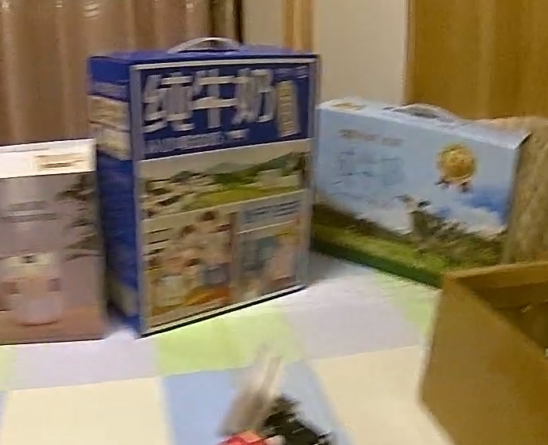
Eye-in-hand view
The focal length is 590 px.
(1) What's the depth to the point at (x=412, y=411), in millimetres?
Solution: Approx. 511 mm
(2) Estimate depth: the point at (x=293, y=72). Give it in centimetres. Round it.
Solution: Approx. 61 cm
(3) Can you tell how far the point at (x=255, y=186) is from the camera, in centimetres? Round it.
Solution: Approx. 62 cm
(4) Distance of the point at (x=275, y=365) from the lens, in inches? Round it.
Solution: Approx. 18 in
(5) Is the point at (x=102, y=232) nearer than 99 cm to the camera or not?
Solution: Yes
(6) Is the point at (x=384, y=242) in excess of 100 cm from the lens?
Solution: No
